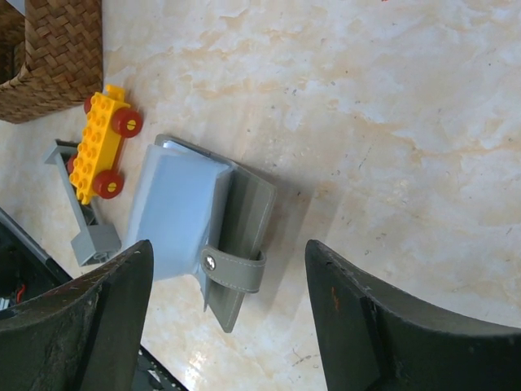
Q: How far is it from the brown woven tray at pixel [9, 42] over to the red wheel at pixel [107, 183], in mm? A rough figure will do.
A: roughly 292 millimeters
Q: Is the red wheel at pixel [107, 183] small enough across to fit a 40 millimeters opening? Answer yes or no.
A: yes
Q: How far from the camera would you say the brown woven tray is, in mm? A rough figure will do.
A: I'd say 466 millimeters.
